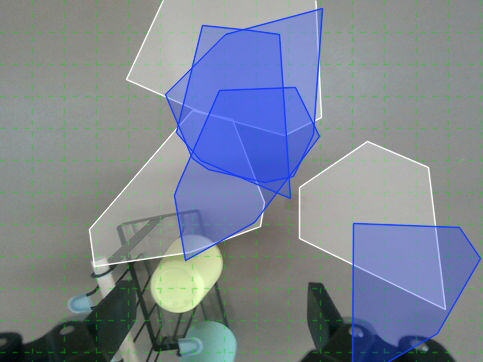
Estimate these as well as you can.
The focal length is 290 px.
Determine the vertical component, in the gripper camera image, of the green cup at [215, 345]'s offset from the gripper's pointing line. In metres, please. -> 0.167 m down
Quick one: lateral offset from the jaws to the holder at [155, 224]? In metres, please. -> 0.111 m to the left
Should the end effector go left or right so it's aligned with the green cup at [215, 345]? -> Left
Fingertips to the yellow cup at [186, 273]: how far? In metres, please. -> 0.151 m
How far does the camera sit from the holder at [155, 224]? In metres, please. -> 0.411 m
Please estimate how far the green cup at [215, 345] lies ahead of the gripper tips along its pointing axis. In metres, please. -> 0.180 m
